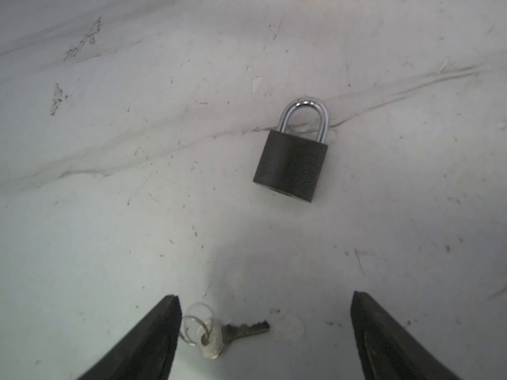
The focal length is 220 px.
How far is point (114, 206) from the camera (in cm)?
14.6
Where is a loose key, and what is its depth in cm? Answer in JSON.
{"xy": [226, 334], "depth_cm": 11.2}
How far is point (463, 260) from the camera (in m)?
0.093
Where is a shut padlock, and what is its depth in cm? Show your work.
Pixel: (292, 162)
Endpoints: (281, 193), (311, 98)
Size in the image = sqrt((311 - 281)**2 + (193 - 98)**2) = 100 px
Real size ~ 5.4 cm
Distance from the camera = focal length * real size / size in the image = 220 * 5.4 / 100 = 11.9 cm
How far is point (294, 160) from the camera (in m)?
0.108
